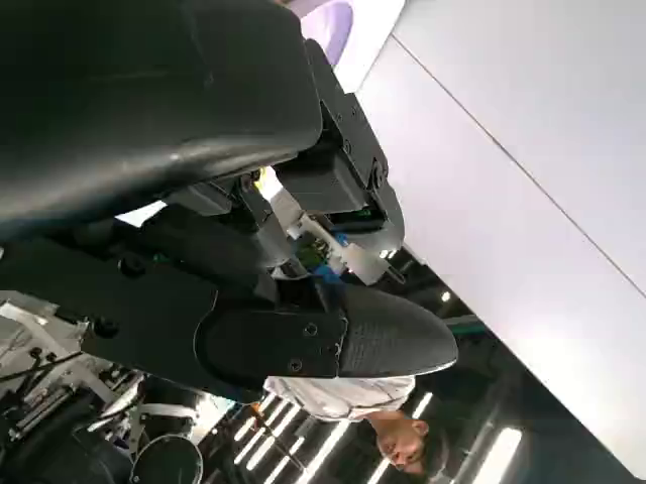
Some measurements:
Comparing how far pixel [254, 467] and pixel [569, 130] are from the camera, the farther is pixel [254, 467].
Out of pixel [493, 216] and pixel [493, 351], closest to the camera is pixel [493, 216].
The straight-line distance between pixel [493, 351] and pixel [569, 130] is one hundred nine inches.
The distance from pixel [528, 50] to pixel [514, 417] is one hundred thirteen inches.
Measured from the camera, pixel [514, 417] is one hundred eight inches away.
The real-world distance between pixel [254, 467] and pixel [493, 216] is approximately one hundred twenty-seven inches.
